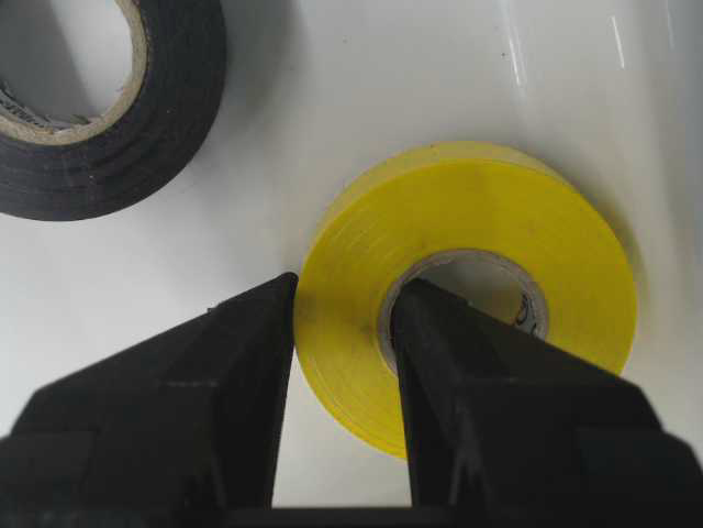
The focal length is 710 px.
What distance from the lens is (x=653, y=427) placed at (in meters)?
0.080

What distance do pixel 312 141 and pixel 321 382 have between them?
2.18 inches

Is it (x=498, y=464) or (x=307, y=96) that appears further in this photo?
(x=307, y=96)

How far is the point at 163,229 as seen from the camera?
0.165m

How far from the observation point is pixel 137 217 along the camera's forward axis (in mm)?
164

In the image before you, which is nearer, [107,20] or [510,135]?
[107,20]

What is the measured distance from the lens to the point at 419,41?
0.162 meters

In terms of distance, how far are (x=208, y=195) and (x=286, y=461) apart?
7.3 cm

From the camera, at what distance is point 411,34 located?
0.161 metres

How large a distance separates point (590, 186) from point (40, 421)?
13.0 centimetres

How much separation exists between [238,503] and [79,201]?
0.070 m

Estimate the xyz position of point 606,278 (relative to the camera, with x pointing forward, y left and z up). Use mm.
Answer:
(139, -51, -1)

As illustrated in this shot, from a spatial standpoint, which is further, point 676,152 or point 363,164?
point 363,164

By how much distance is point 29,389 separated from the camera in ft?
0.565

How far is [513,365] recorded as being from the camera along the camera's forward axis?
9.8 centimetres

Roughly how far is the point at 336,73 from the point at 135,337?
78mm

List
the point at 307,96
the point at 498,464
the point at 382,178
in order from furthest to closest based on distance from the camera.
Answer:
1. the point at 307,96
2. the point at 382,178
3. the point at 498,464

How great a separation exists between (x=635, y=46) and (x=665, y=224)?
0.124 feet

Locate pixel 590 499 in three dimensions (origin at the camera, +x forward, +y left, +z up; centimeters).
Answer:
(7.8, -2.7, -2.4)

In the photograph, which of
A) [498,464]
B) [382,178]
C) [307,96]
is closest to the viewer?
[498,464]

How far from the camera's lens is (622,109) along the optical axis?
150 mm

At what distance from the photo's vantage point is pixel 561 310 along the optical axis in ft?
0.466

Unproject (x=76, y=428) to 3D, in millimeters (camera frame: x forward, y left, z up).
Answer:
(80, 30, -17)
